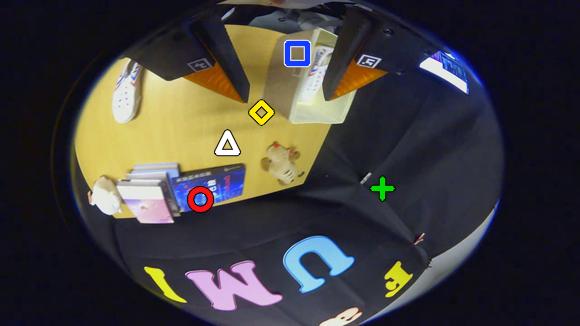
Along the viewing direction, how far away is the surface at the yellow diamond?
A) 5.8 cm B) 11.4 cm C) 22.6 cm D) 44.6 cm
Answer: D
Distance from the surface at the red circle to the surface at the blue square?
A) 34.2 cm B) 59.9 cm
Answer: B
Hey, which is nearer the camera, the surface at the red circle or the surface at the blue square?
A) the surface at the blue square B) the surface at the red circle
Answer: A
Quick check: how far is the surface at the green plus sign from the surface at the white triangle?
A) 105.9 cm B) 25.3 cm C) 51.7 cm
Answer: A
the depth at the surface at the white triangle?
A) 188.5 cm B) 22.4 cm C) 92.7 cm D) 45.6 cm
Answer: D
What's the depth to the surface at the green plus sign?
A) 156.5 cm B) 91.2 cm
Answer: B
